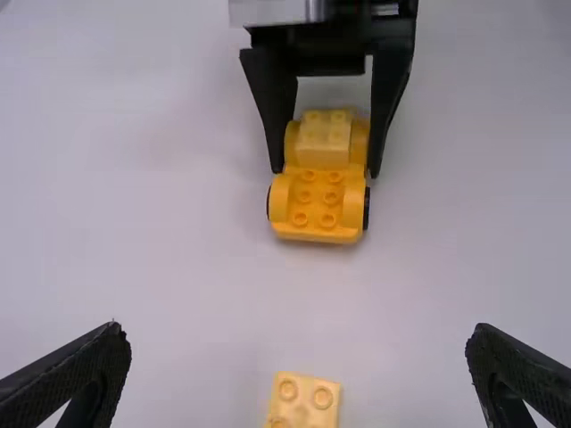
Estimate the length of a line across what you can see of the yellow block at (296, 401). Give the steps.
True size: about 3.1 cm
Endpoints: (271, 399), (337, 405)
Size in the image = sqrt((337 - 271)^2 + (405 - 399)^2) = 66 px
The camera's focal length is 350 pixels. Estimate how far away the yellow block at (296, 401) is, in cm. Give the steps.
Distance from the camera = focal length * true size / size in the image = 350 * 3.1 / 66 = 16.4 cm
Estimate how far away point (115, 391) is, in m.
0.089
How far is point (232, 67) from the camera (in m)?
0.330
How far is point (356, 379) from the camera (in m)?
0.179
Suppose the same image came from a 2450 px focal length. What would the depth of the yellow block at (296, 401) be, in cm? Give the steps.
Distance from the camera = focal length * true size / size in the image = 2450 * 3.1 / 66 = 115.1 cm
